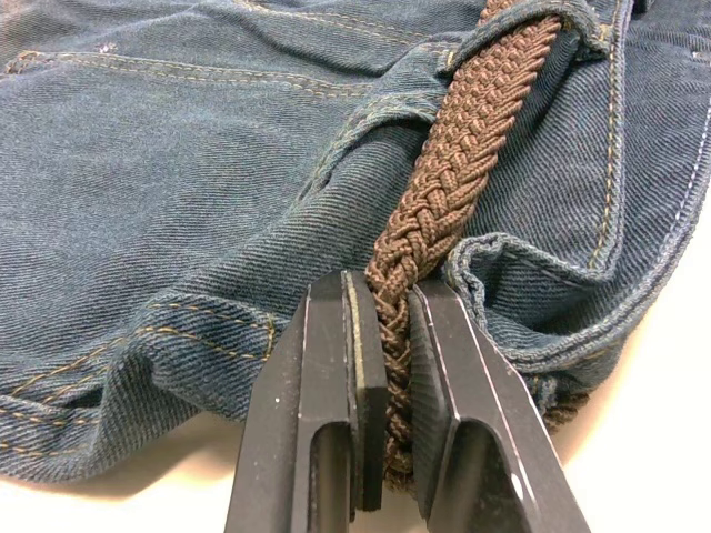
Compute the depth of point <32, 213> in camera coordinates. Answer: That's 12.8cm.
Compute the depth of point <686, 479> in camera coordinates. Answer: That's 9.5cm.
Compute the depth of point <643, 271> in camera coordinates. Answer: That's 9.2cm.
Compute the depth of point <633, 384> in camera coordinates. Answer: That's 10.6cm.
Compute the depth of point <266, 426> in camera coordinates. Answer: That's 5.9cm.
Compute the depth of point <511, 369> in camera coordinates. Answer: That's 6.5cm.
